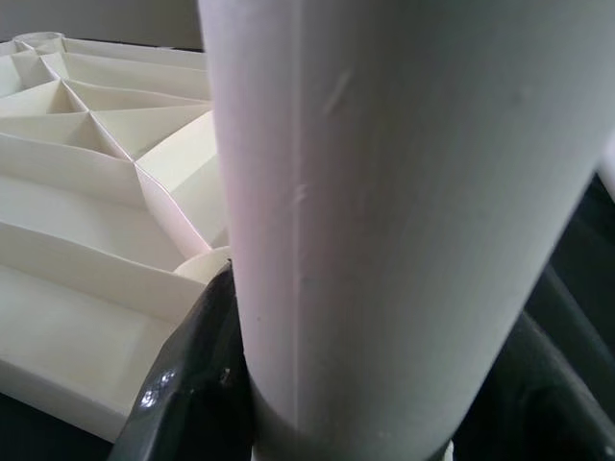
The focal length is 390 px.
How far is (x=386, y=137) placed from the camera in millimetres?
41

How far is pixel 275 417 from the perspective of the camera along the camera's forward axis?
59mm

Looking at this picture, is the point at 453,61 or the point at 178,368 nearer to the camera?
the point at 453,61

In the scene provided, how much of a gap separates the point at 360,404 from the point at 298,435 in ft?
0.041

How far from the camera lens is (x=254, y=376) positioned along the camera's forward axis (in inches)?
2.33

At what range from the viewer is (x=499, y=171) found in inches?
1.70

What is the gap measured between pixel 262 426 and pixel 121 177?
0.607 feet

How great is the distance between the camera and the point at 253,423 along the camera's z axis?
64 millimetres

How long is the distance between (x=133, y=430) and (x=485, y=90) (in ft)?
0.206

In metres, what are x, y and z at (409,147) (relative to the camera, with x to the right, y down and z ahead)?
(0.011, -0.008, 0.042)

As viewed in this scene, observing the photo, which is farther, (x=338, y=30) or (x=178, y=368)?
(x=178, y=368)

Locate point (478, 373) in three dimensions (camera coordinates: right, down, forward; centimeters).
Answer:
(2.4, 2.1, 5.5)

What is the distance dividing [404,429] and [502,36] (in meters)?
0.051

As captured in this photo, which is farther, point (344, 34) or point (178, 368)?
point (178, 368)

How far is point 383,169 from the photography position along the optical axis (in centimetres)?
4.3

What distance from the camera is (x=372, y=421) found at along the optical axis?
0.054 metres

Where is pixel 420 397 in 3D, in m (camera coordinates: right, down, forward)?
(0.015, 0.023, 0.052)

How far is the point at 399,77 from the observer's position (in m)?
0.039

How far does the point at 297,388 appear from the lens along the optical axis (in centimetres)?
5.4
